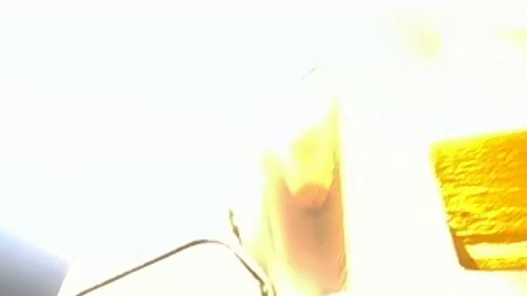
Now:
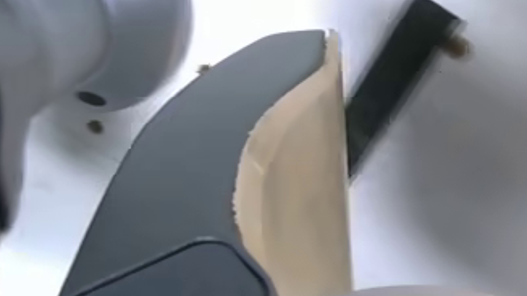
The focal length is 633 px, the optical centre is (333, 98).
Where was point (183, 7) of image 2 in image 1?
out of view
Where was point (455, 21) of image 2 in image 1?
out of view
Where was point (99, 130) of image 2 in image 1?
out of view
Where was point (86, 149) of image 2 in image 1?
out of view
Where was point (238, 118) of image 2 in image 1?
out of view
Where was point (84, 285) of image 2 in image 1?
on the gripper
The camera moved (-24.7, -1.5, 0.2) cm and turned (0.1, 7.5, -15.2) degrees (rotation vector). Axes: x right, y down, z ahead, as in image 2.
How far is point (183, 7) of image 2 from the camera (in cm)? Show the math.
Same point in image 1: out of view, so can't triangulate
Depth ≈ 24.0 cm
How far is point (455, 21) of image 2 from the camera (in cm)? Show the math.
Same point in image 1: out of view, so can't triangulate
Depth ≈ 21.7 cm
